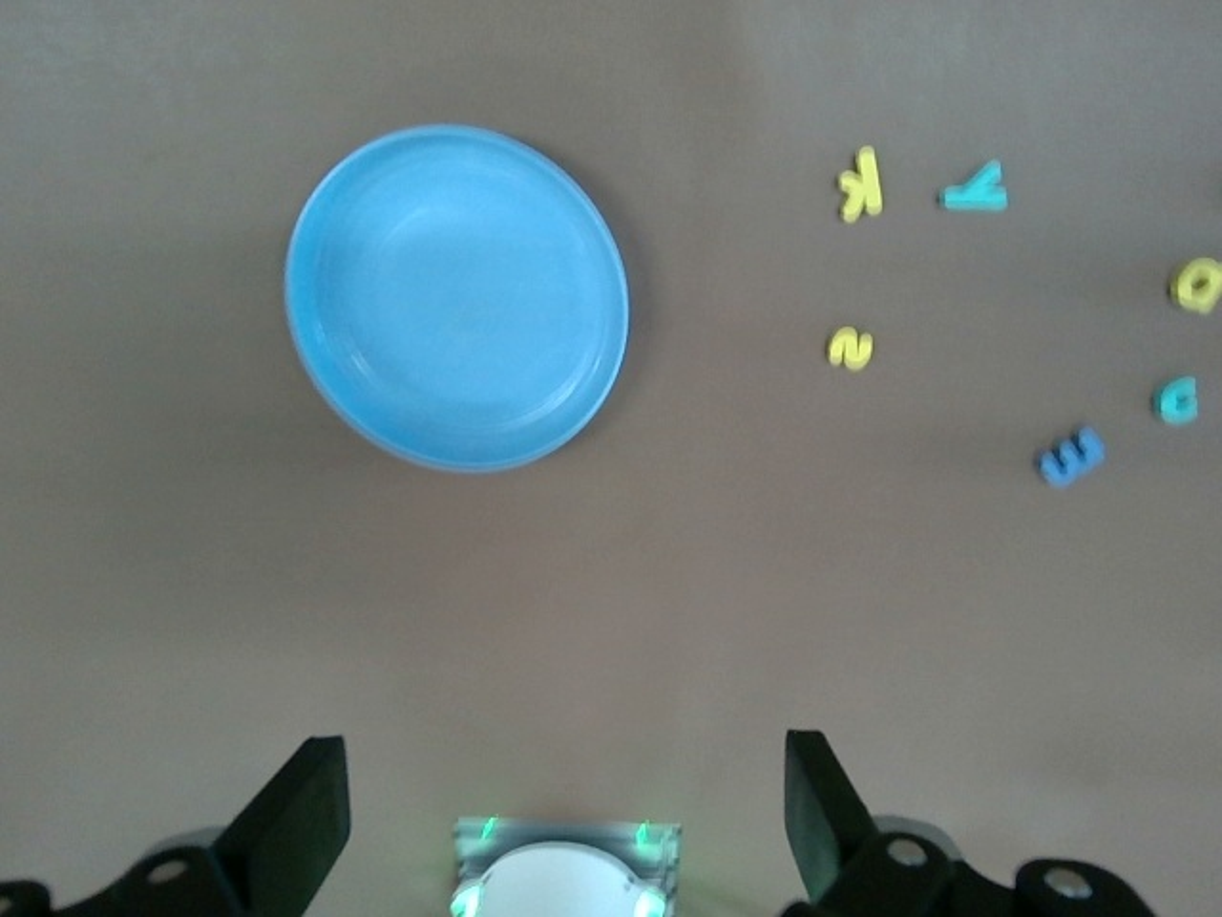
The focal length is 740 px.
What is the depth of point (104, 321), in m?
0.456
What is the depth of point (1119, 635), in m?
0.538
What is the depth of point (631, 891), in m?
0.644
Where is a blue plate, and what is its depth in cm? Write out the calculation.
Position in the image: (455, 291)
Opposite edges: (457, 127), (457, 469)
Span in the image = 469 - 127 = 342 px
Physical span ≈ 19.9 cm
Distance from the camera = focal length × physical span / span in the image = 740 × 19.9 / 342 = 43.1 cm
